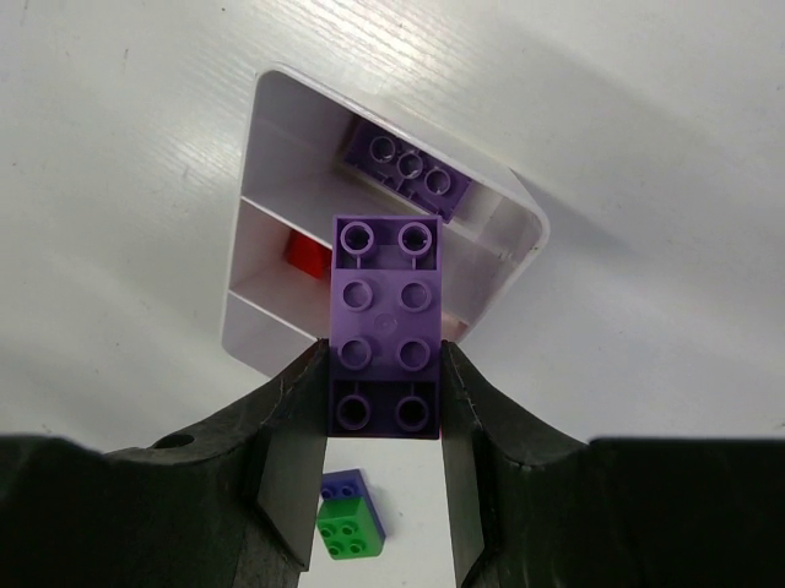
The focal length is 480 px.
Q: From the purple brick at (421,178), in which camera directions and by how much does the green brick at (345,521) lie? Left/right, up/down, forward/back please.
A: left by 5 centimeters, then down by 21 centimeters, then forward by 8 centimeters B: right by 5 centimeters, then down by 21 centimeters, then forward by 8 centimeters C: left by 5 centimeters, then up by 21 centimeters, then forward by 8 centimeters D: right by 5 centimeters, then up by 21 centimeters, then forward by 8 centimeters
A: A
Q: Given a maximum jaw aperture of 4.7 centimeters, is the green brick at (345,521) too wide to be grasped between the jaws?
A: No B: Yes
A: A
